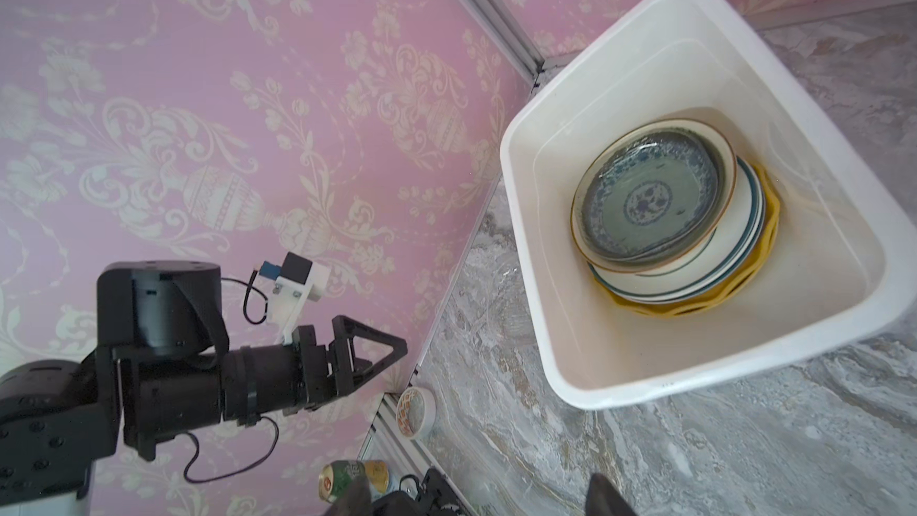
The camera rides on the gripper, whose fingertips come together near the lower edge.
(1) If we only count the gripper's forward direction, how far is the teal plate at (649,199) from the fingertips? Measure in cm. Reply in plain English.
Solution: The teal plate at (649,199) is 35.0 cm ahead.
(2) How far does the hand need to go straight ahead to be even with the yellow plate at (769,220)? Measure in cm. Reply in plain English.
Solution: 26.4 cm or so.
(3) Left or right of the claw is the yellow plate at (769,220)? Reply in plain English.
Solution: Confirmed: right.
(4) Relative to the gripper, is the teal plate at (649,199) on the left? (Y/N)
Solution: N
